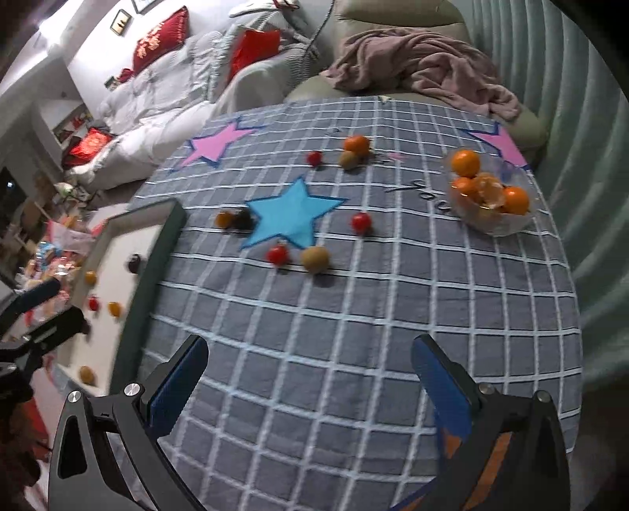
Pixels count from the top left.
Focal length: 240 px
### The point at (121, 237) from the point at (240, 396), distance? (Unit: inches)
14.5 in.

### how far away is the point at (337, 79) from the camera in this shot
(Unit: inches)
25.1 in.

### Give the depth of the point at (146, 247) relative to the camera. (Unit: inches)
12.1 in.

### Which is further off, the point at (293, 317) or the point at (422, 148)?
The point at (422, 148).

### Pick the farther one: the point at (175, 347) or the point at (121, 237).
The point at (121, 237).

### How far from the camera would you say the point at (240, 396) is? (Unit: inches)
7.1 in.

